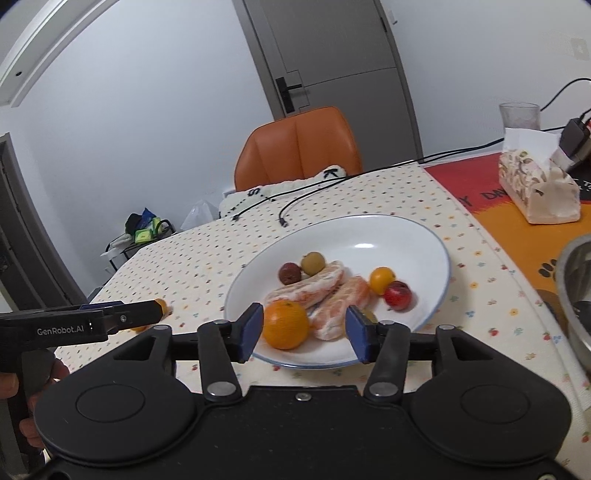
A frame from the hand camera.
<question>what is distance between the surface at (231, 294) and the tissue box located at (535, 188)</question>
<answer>Roughly 355 mm in a straight line.</answer>
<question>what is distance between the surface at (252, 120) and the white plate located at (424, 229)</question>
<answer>Roughly 1624 mm in a straight line.</answer>
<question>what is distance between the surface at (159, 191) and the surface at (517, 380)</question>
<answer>Roughly 2141 mm in a straight line.</answer>
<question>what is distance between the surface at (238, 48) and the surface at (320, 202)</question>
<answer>Roughly 1498 mm in a straight line.</answer>
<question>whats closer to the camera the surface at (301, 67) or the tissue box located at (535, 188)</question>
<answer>The nearer one is the tissue box located at (535, 188).</answer>
